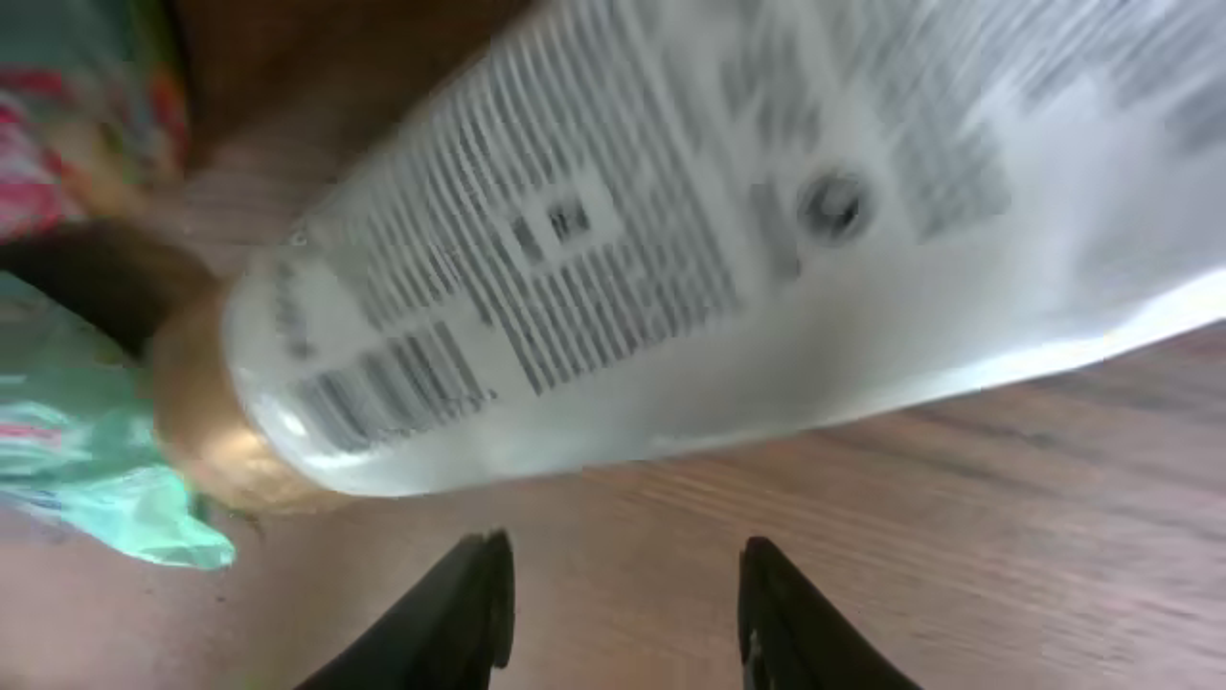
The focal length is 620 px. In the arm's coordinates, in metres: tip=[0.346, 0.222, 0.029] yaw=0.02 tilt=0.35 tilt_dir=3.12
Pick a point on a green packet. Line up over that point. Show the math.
Green packet: pixel (87, 476)
Spot straight below the gripper: (669, 448)
Gap right in the image ≈ -0.142 m
Gap up in the image ≈ -0.023 m
Image right, in the arm's axes = (cos(yaw), sin(yaw)) = (cos(0.02), sin(0.02)) = (1.000, 0.020)
Image up, in the arm's axes = (-sin(yaw), cos(yaw)) = (-0.020, 1.000)
Move = gap right · image right + gap up · image up = -0.142 · (1.000, 0.020) + (-0.023) · (-0.020, 1.000) = (-0.142, -0.026) m
New position = tip + move = (0.346, 0.222) + (-0.142, -0.026) = (0.204, 0.196) m
Length of the move = √((-0.142)² + (-0.026)²) = 0.144 m
Lined up before moving (within 0.02 m)? 0.144 ≥ 0.02, so no
